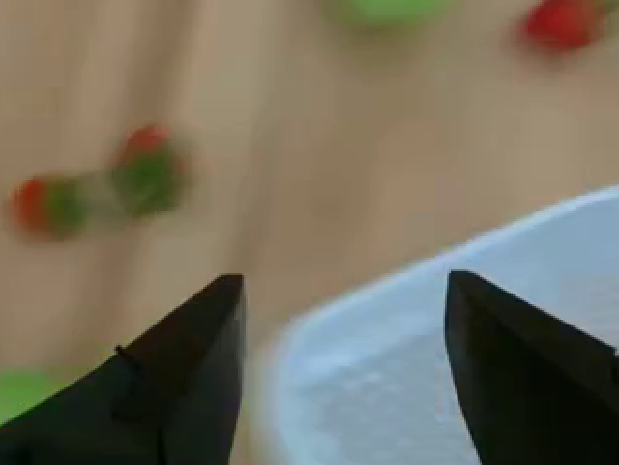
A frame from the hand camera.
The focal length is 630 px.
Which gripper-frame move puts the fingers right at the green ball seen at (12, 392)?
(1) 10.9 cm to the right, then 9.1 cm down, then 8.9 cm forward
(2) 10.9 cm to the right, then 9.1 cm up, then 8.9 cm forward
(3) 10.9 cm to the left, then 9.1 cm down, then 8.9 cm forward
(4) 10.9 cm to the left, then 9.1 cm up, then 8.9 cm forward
(3) 10.9 cm to the left, then 9.1 cm down, then 8.9 cm forward
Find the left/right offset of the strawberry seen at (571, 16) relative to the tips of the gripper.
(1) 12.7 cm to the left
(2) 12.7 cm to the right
(2) 12.7 cm to the right
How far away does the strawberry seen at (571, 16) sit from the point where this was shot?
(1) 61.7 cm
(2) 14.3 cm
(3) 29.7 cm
(3) 29.7 cm
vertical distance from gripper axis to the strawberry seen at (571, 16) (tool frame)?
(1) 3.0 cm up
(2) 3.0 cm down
(1) 3.0 cm up
